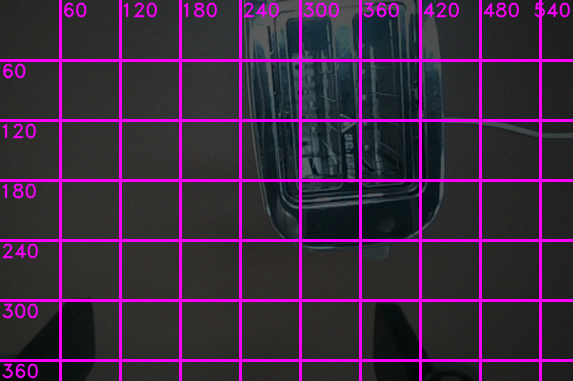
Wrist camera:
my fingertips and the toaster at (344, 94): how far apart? 252mm
